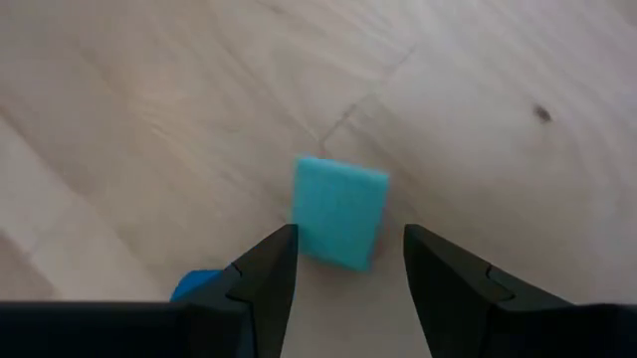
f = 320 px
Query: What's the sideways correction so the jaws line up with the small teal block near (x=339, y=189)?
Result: Best guess: 0.2 in to the left.
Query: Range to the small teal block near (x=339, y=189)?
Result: The camera is 4.2 in from the small teal block near (x=339, y=189).
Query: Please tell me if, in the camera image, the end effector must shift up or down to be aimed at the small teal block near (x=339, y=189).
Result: In the picture, up.
